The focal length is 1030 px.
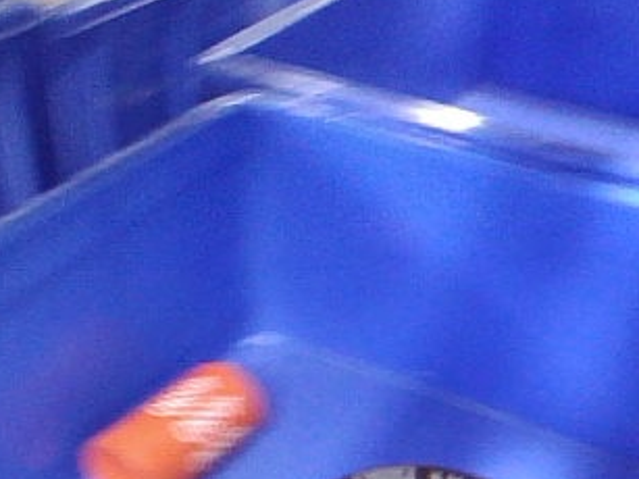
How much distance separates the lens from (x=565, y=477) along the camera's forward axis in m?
0.551

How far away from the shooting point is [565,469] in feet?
1.823

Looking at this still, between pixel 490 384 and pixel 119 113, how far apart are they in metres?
0.334

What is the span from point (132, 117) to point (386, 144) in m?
0.268

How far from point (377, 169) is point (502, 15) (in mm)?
508

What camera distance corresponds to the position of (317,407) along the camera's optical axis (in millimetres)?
595

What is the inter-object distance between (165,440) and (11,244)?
133 mm

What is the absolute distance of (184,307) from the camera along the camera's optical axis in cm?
56.5

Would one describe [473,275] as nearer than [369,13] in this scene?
Yes

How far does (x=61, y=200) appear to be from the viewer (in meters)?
0.473

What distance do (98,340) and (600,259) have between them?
0.823 ft

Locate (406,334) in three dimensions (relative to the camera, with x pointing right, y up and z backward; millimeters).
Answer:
(50, -55, -590)

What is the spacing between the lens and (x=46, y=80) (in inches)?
26.59

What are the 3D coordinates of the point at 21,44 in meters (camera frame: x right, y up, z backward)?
(-0.176, 0.115, -0.650)

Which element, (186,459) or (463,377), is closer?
(186,459)

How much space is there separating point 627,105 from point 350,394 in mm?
527

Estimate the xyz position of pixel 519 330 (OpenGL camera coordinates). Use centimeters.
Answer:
(10.8, -5.0, -55.6)

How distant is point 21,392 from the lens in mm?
470

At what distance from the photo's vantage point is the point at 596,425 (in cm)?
56.2

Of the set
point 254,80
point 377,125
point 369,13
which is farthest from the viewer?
point 369,13

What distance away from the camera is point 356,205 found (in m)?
0.571

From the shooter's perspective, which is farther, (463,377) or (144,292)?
(463,377)

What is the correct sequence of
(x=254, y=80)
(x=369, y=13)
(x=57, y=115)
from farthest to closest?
(x=369, y=13) → (x=57, y=115) → (x=254, y=80)
